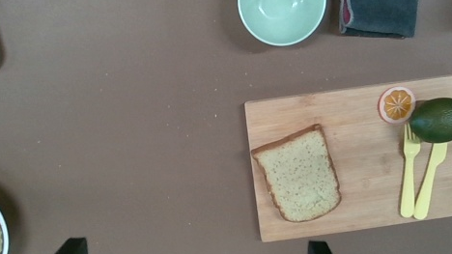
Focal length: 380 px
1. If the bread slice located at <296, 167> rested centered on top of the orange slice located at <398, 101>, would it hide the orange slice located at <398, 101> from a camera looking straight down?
yes
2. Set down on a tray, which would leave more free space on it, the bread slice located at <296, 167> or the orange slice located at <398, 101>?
the orange slice
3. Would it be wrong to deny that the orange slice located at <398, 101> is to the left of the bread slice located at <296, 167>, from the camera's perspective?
no
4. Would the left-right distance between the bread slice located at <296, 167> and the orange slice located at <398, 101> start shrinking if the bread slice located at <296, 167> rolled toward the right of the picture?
yes
